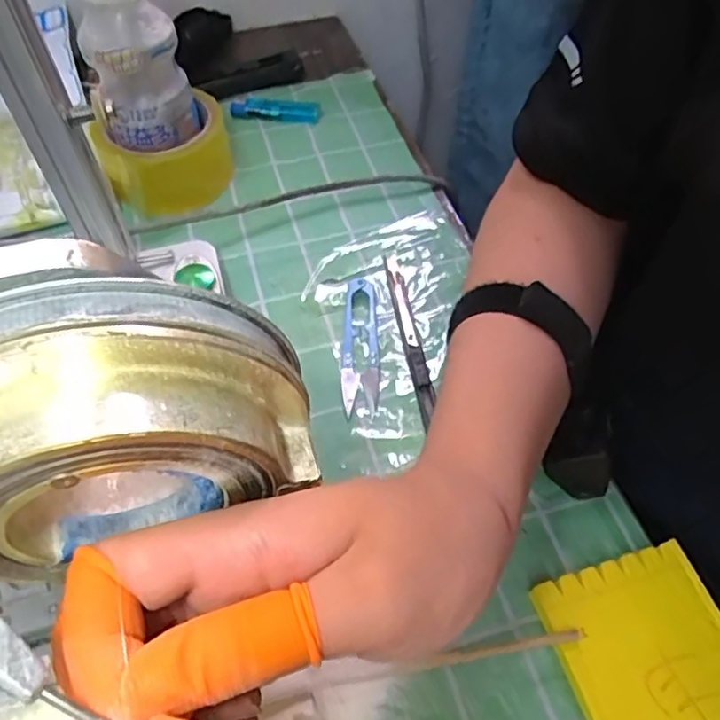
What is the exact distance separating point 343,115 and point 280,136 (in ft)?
0.198

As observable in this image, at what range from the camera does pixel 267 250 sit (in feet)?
1.456

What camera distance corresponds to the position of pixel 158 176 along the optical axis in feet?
1.450

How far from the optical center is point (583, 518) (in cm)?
32.8

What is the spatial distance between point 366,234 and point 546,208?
164 millimetres

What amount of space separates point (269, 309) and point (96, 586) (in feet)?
0.885

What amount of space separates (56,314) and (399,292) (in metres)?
0.293

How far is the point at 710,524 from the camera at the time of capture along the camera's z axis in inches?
13.43

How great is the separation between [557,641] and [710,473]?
0.458 ft

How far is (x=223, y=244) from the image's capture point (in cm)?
44.7

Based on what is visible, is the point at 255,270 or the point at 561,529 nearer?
the point at 561,529

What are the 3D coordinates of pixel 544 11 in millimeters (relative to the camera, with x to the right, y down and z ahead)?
(177, -333, 578)

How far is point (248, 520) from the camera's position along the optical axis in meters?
0.172

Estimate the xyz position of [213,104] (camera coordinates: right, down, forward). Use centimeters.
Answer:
(-11.6, -20.3, 47.9)

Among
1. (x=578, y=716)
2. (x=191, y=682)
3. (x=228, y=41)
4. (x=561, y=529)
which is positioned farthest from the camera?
(x=228, y=41)

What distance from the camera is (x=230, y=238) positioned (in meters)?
0.449

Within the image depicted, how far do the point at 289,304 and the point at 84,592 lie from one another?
27.6 centimetres

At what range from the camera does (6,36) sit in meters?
0.263

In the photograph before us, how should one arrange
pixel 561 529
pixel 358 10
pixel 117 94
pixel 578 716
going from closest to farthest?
pixel 578 716
pixel 561 529
pixel 117 94
pixel 358 10

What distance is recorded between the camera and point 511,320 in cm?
28.1

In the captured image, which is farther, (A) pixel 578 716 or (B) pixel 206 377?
(A) pixel 578 716

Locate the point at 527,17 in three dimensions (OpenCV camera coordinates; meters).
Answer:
(0.163, -0.335, 0.591)

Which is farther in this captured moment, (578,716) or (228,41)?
(228,41)
